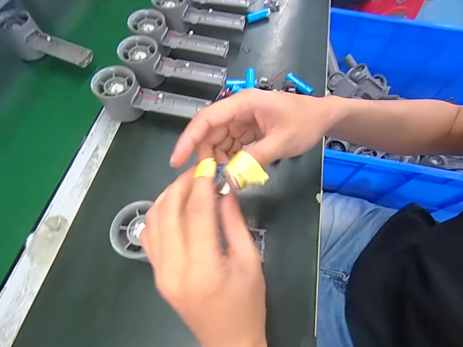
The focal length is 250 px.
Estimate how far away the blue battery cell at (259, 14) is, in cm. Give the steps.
Edge pixels: (246, 20), (270, 11)
True size ≈ 5.1 cm
Size in the image = √((270 - 246)² + (20 - 11)²) = 26 px
Depth = focal length · true size / size in the image = 250 · 5.1 / 26 = 49.0 cm
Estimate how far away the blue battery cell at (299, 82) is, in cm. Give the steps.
Edge pixels: (285, 76), (311, 94)
True size ≈ 5.2 cm
Size in the image = √((311 - 285)² + (94 - 76)²) = 32 px
Depth = focal length · true size / size in the image = 250 · 5.2 / 32 = 40.6 cm
